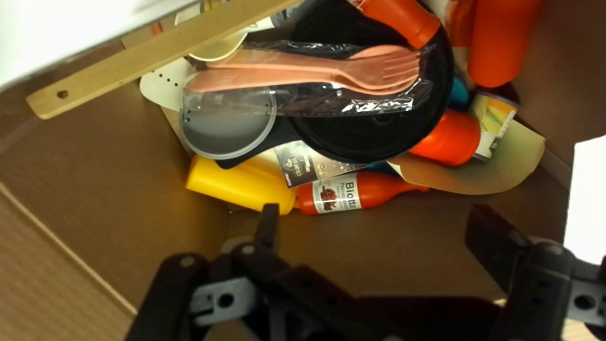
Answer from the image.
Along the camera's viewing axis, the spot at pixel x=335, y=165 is thirty centimetres out.
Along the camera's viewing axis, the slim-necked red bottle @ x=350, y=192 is thirty centimetres out.
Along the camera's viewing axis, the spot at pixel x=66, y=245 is seventeen centimetres out.
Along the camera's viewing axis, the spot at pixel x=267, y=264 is eleven centimetres out.
